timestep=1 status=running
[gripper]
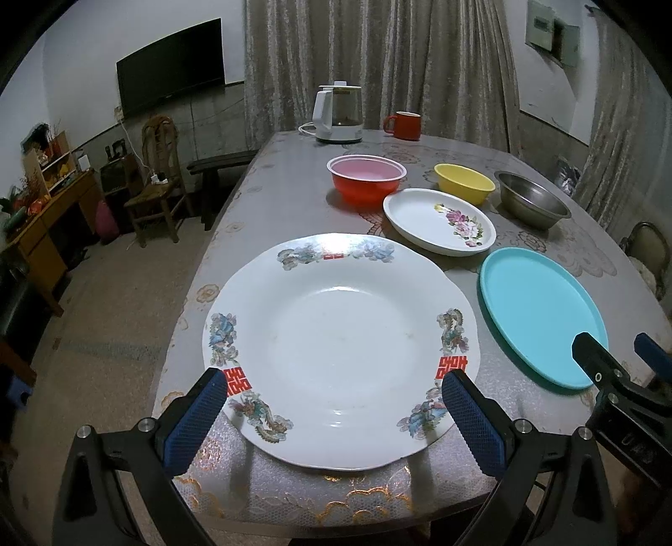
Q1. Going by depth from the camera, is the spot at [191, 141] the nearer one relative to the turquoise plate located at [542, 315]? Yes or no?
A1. No

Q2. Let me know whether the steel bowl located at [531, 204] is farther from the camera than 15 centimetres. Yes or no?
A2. Yes

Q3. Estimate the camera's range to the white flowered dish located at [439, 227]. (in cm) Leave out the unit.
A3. 31.5

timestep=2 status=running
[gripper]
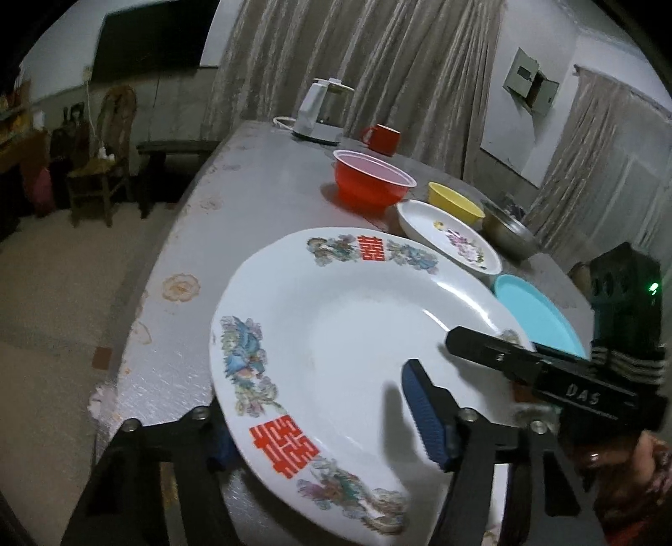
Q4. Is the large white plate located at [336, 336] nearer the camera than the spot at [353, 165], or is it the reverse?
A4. large white plate located at [336, 336]

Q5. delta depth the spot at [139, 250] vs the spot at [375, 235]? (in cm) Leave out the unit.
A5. 101.5

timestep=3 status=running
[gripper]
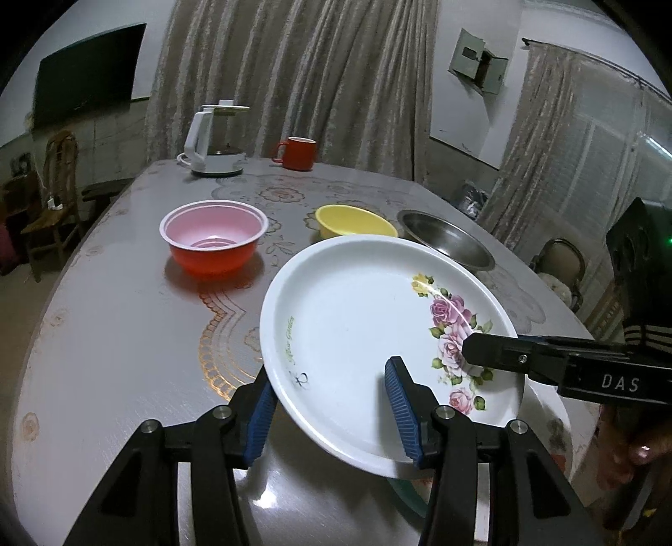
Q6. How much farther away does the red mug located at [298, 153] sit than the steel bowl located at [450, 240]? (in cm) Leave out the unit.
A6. 19.2

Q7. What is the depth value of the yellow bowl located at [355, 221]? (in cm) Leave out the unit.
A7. 38.3

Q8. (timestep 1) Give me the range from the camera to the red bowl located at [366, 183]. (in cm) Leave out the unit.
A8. 31.0

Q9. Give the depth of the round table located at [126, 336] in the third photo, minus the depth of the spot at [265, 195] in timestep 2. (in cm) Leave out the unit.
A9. -9.9

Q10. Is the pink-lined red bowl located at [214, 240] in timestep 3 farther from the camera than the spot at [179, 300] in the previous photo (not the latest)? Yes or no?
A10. Yes

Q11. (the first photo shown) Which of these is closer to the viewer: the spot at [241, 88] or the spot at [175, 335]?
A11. spot at [175, 335]

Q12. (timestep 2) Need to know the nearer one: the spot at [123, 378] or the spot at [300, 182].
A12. spot at [123, 378]

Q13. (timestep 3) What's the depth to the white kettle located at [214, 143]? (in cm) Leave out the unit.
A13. 45.8

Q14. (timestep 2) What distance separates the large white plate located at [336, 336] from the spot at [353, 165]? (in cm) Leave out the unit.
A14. 30.1

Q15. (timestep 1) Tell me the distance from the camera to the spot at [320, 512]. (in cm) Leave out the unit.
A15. 11.7

